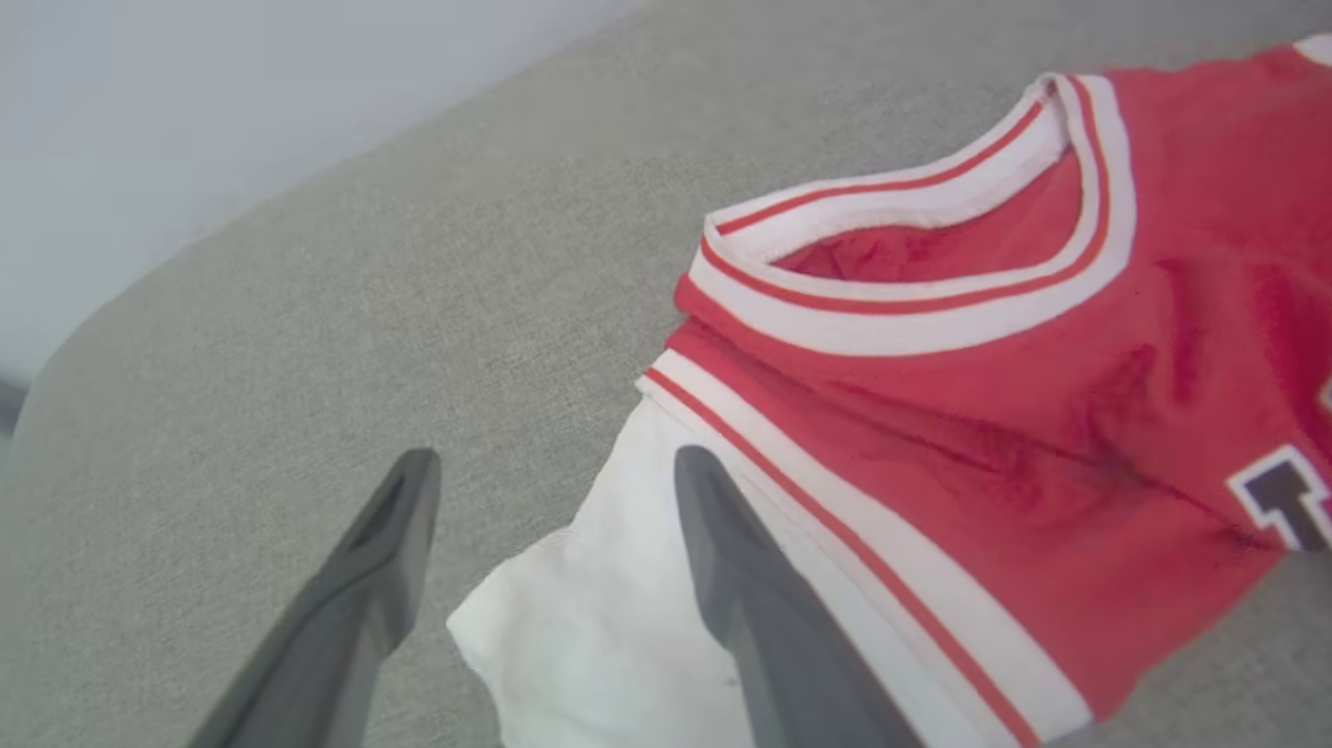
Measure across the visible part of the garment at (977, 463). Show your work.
Real size ≈ 15.2 cm
Endpoints: (836, 181), (1104, 716)
Size in the image = √((1104 − 836)² + (716 − 181)²) = 598 px
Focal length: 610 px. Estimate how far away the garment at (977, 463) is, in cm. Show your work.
Depth = focal length × real size / size in the image = 610 × 15.2 / 598 = 15.5 cm
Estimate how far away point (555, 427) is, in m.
0.21
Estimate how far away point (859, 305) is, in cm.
15.8
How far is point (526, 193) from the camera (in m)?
0.28
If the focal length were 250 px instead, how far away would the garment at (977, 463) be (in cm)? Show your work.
Depth = focal length × real size / size in the image = 250 × 15.2 / 598 = 6.4 cm
